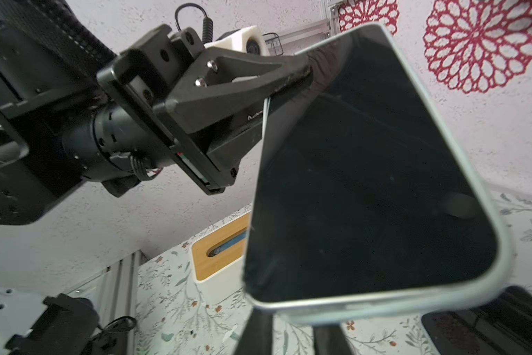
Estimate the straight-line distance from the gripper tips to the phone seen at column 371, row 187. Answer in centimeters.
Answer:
5.7 centimeters, roughly.
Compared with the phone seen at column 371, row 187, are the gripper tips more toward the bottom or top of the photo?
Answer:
The gripper tips are nearer the bottom of the photo than the phone seen at column 371, row 187.
